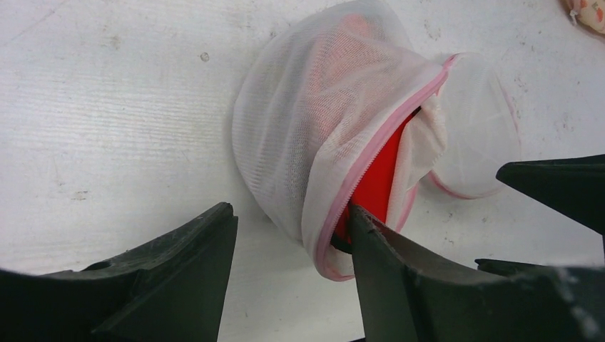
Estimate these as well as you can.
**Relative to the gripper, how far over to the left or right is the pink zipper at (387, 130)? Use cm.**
4.5 cm to the right.

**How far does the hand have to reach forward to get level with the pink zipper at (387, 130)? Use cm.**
Around 2.6 cm to go.

